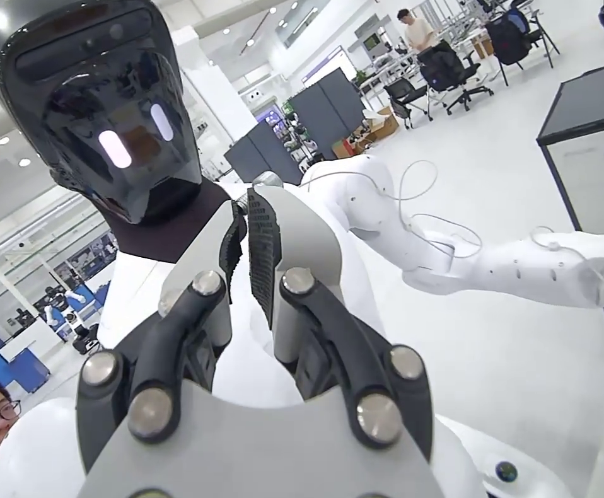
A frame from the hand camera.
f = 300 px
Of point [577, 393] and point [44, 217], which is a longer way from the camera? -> Point [44, 217].
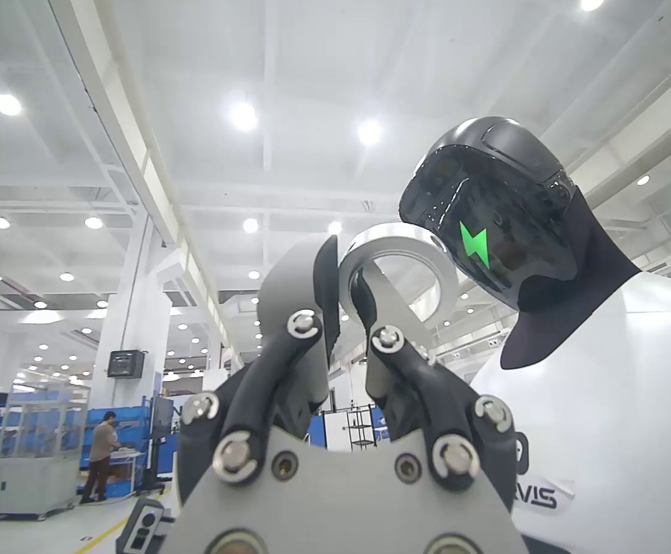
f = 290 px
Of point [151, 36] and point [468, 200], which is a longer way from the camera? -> Point [151, 36].
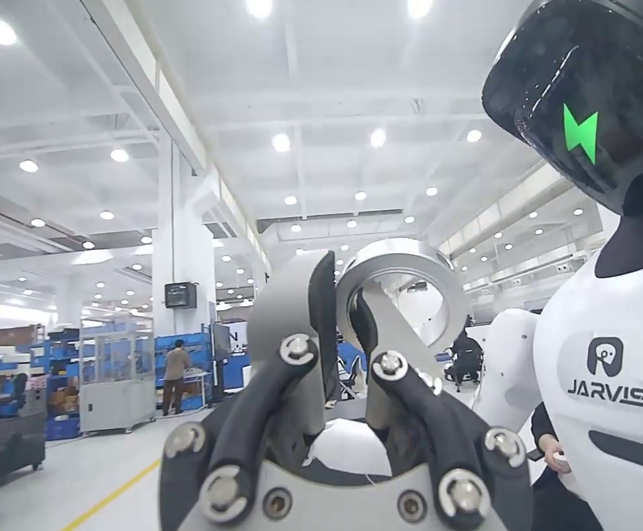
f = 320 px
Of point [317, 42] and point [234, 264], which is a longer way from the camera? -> Point [234, 264].
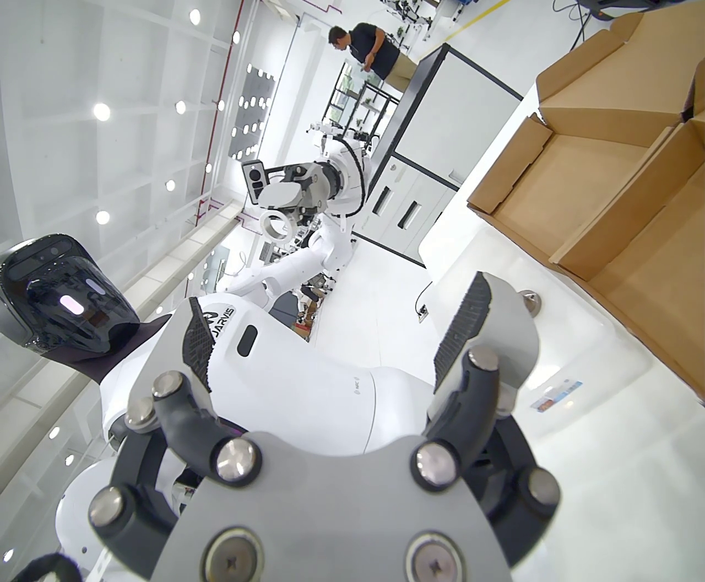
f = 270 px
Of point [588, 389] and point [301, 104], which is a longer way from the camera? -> Point [301, 104].
